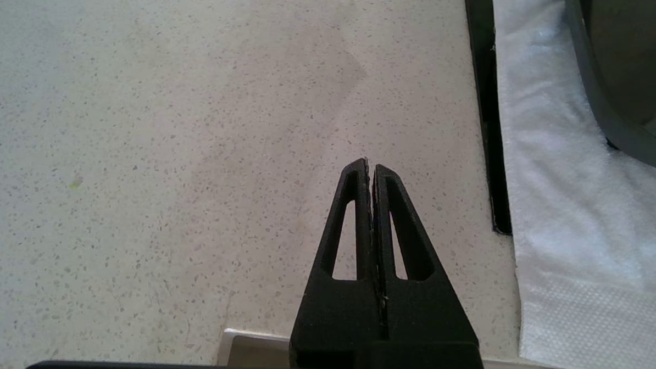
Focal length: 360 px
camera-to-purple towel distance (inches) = not in view
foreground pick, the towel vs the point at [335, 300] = point at [335, 300]
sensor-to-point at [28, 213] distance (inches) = 12.6
